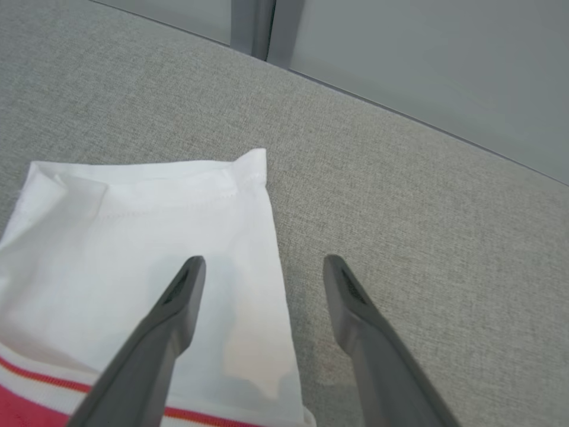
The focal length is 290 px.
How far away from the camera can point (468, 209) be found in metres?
0.189

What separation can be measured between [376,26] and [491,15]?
14.1 centimetres

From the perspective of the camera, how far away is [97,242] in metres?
0.135

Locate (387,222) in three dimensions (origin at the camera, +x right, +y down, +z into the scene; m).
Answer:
(0.058, 0.005, 0.172)

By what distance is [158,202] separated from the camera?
0.148 metres

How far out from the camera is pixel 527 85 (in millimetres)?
462

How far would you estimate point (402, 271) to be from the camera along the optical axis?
0.161 meters

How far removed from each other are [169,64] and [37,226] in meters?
0.131

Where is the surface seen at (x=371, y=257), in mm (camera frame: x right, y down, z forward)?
(46, 24, 161)

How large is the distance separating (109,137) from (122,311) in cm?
9.7

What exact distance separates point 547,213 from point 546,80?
366 mm

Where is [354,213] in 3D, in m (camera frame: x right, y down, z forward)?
(0.039, 0.001, 0.170)

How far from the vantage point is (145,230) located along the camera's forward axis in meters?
0.142

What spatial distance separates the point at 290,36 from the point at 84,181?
460 mm

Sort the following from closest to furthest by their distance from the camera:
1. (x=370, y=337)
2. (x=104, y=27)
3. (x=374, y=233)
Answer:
(x=370, y=337) → (x=374, y=233) → (x=104, y=27)

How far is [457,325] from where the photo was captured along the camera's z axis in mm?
155

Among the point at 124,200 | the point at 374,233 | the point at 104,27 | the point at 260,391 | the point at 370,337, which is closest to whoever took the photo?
the point at 370,337

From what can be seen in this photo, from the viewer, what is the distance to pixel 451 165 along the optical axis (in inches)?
8.01

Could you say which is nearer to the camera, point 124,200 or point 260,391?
point 260,391

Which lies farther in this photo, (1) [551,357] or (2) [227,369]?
(1) [551,357]

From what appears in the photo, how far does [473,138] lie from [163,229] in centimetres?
61.9

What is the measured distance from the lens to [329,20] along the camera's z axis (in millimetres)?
461

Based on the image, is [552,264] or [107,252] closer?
[107,252]
